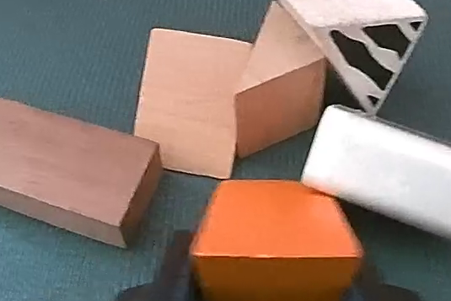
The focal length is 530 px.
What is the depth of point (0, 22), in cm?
18.5
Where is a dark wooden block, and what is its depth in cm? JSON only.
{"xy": [56, 180], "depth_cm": 12.6}
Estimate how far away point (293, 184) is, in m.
0.132
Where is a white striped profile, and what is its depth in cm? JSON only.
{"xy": [346, 24], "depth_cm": 12.2}
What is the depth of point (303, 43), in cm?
13.9
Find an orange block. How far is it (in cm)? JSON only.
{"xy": [275, 248], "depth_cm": 10.0}
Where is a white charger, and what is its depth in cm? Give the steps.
Pixel: (397, 176)
Opposite edges: (404, 222), (434, 139)
Size in pixels = √((434 − 404)² + (222 − 139)²) = 88 px
True size ≈ 2.1 cm
Depth = focal length × true size / size in pixels = 530 × 2.1 / 88 = 12.6 cm
